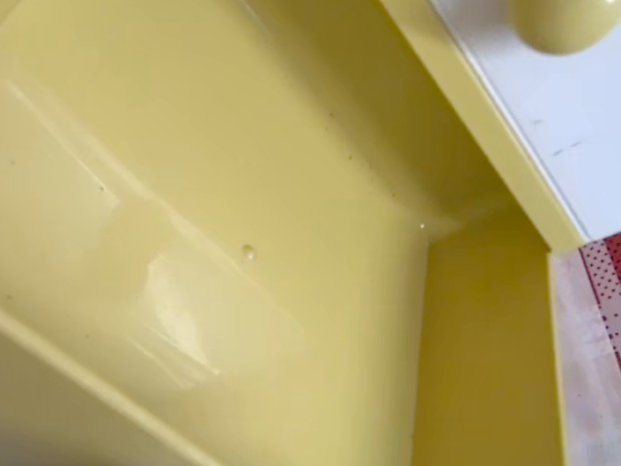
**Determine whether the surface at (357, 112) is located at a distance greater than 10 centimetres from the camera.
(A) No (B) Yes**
B

